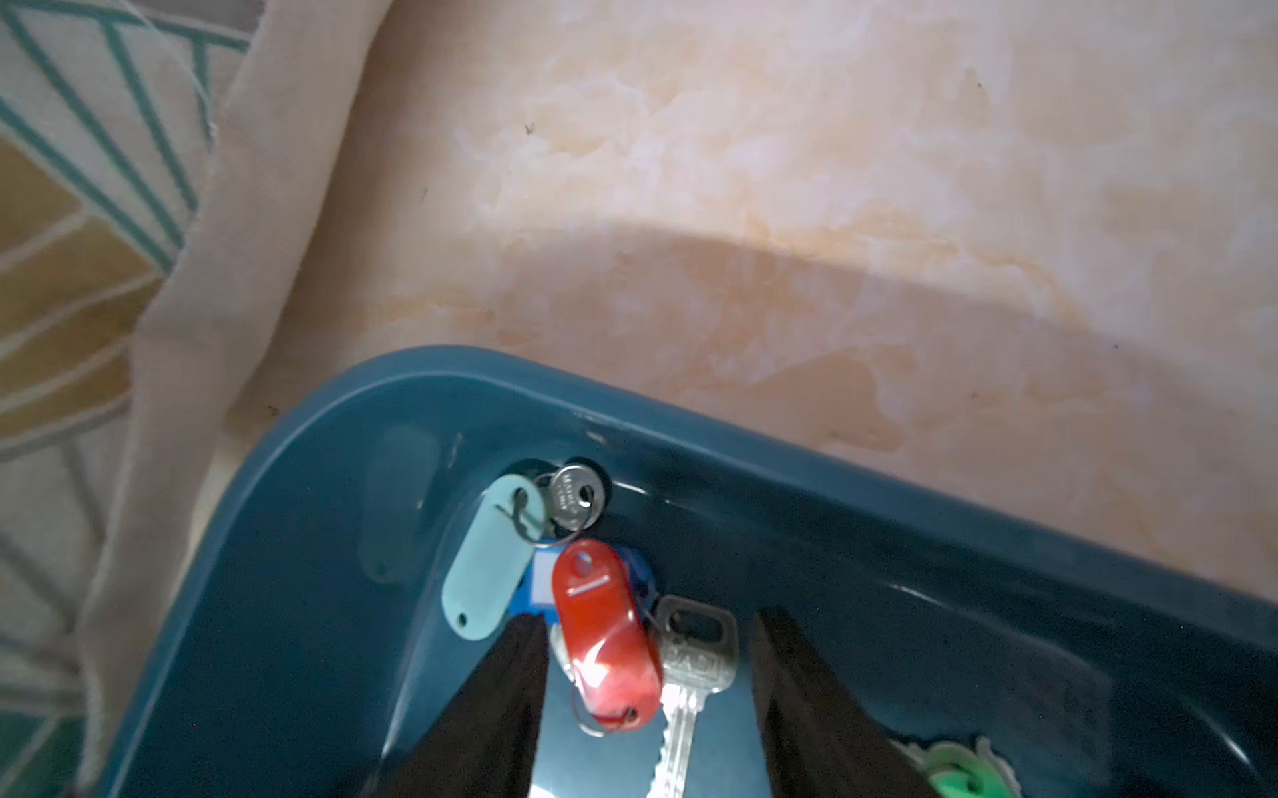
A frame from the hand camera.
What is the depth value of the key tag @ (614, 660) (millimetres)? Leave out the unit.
121
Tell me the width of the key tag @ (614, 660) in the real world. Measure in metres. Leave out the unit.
0.022
